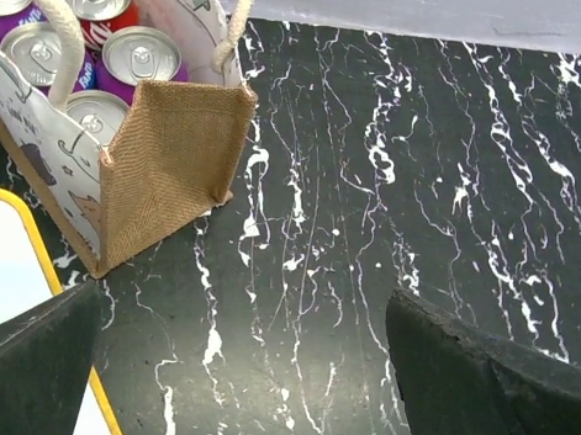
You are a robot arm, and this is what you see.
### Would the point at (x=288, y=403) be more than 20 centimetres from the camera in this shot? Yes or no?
yes

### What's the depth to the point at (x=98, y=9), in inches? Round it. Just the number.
13

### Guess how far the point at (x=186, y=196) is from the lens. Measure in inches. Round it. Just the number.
16

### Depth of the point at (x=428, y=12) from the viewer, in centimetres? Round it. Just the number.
58

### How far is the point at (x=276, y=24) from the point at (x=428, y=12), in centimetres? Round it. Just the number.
18

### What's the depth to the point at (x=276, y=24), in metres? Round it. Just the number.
0.54

